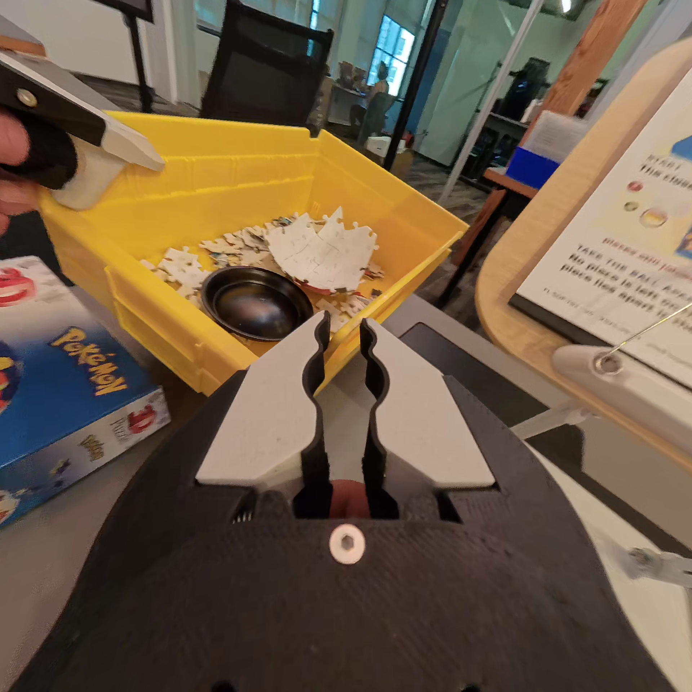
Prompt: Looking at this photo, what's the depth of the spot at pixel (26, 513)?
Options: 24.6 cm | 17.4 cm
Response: 17.4 cm

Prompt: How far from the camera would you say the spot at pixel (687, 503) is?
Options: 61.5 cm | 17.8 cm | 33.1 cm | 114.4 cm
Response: 33.1 cm

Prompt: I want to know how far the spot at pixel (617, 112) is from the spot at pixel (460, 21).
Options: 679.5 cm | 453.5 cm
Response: 679.5 cm

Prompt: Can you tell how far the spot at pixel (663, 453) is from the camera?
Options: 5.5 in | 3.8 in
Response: 5.5 in

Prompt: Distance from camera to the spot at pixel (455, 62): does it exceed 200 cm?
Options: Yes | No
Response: Yes

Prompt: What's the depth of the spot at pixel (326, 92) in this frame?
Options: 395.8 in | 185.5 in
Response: 185.5 in

